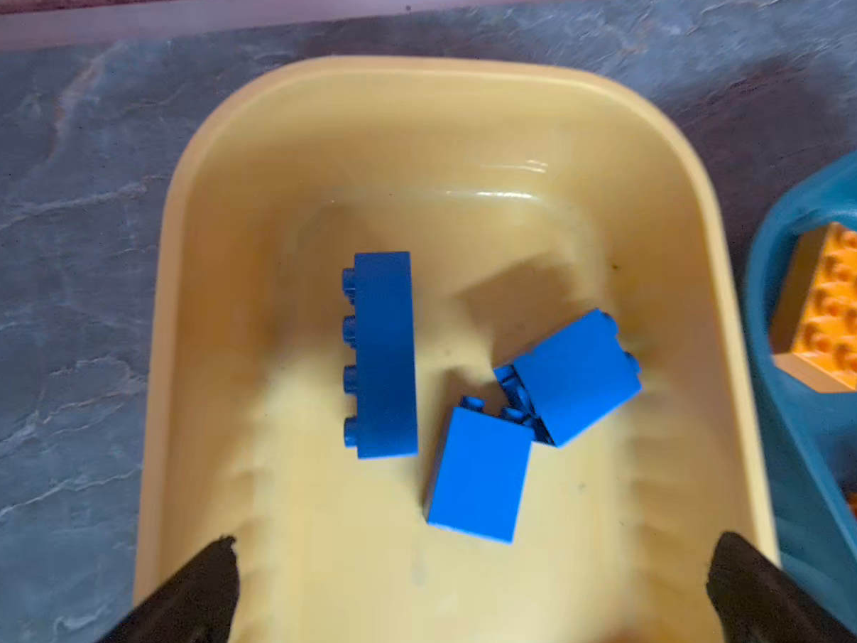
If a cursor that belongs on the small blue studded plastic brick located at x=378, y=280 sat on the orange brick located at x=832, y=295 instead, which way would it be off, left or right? right
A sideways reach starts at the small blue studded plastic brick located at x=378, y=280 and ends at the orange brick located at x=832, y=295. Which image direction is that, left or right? right
